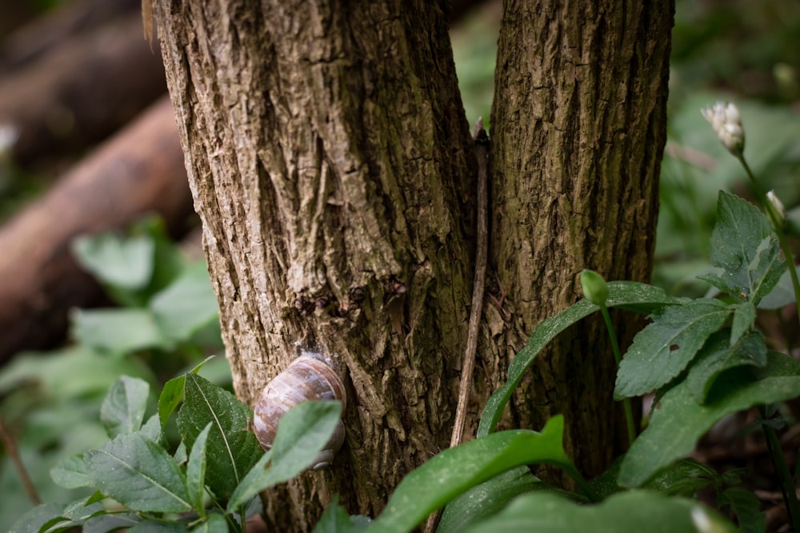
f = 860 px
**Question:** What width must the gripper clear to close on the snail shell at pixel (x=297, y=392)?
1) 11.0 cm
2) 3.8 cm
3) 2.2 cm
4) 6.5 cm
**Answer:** 2

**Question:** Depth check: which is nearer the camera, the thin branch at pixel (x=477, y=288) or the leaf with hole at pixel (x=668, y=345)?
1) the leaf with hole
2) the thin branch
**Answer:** 1

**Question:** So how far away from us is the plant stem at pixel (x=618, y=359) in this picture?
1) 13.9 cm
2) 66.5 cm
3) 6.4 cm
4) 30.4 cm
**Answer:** 4

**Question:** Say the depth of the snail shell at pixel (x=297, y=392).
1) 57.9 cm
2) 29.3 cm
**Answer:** 2

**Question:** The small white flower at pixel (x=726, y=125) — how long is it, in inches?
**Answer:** 0.8 in

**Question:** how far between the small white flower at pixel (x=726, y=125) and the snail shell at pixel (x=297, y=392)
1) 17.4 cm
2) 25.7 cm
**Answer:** 1

